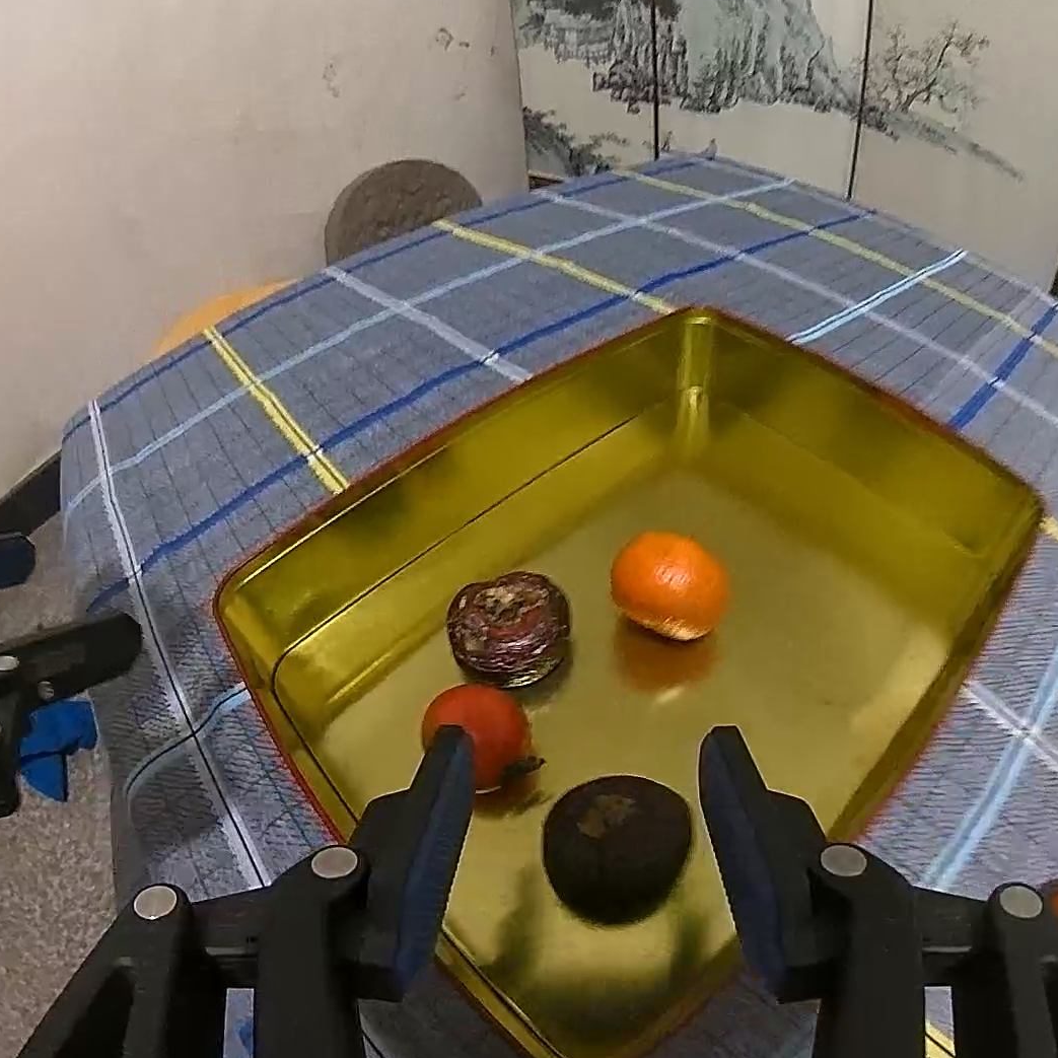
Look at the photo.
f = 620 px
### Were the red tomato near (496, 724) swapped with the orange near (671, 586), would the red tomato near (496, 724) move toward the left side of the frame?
no

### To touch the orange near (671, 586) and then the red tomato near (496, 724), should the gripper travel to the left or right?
left

